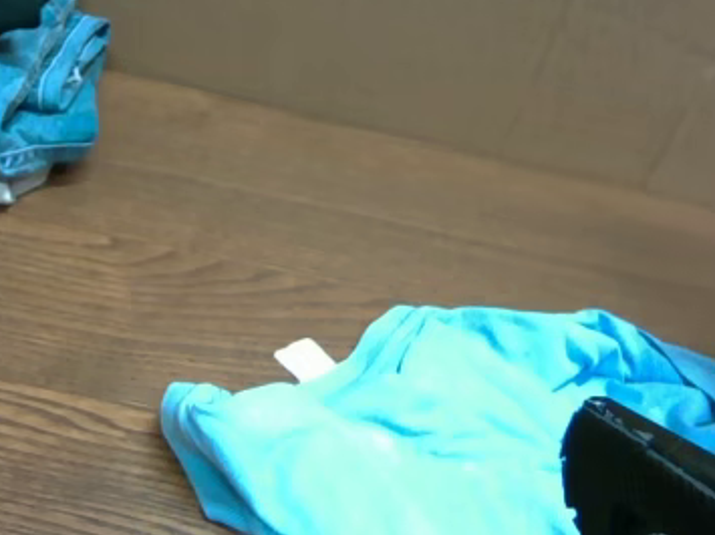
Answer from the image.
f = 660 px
Operator: If the robot picked up the fabric near column 395, row 453 and carried it over to the small white sewn-in label near column 307, row 361, would it move up or down in the image?
Robot: up
Operator: Quick one: left or right to line the gripper up with the small white sewn-in label near column 307, row 361?
Robot: right
Operator: In this image, should the gripper shift left or right to narrow the gap between itself and the fabric near column 395, row 453?
Robot: right
